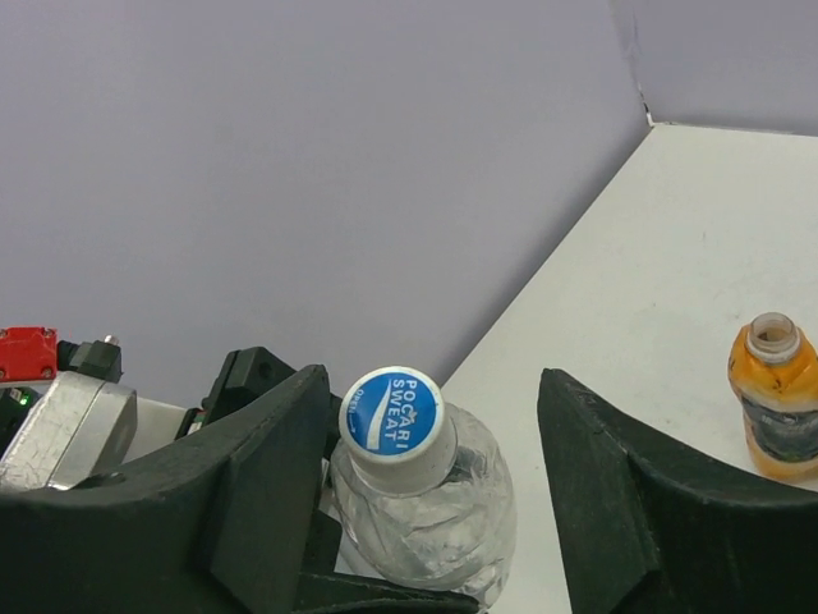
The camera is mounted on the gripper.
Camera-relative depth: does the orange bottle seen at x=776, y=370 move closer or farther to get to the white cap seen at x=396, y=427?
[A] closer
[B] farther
[A]

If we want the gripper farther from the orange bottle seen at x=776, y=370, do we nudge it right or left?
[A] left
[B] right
[A]

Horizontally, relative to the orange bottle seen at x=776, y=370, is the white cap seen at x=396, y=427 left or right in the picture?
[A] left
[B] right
[A]

